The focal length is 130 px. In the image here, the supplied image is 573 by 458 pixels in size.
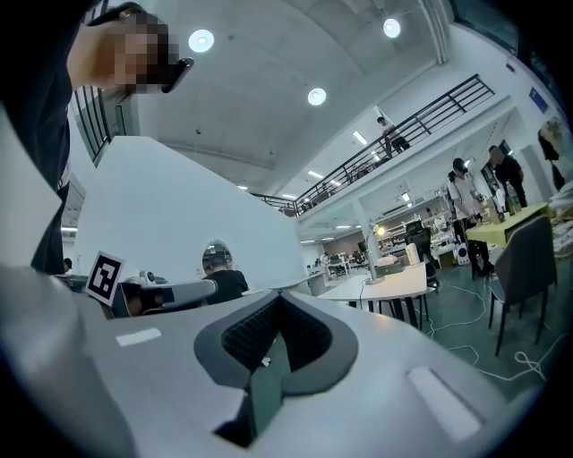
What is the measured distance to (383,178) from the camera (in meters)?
2.838

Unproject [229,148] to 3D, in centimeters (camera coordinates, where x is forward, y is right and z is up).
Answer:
(514.0, -230.8, 334.0)

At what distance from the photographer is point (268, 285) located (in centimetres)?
221.5

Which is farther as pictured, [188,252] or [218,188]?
[218,188]

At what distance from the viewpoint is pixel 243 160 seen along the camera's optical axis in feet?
18.729

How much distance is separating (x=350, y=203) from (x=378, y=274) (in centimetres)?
317.5

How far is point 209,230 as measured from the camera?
76.86 inches

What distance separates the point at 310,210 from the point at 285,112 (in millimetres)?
3750

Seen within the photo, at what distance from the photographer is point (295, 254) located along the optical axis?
282.9 cm

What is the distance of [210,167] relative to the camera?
5720mm

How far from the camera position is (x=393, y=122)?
2.589 meters

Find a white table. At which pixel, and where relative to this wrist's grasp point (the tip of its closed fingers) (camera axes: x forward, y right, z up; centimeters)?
(398, 285), offset (48.8, 66.3, -29.0)

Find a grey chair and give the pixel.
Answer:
[524,269]

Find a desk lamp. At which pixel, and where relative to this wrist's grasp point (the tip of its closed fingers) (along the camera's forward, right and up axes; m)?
(369, 260), offset (0.796, 0.653, -0.212)

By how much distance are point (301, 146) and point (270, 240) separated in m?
4.540

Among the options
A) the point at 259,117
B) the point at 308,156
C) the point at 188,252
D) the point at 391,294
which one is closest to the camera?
the point at 391,294

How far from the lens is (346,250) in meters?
7.697

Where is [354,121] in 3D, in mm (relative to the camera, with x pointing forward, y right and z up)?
(3434, 2281, 3374)

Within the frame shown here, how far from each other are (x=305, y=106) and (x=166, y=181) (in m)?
4.934

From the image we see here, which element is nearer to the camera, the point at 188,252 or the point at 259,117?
the point at 188,252
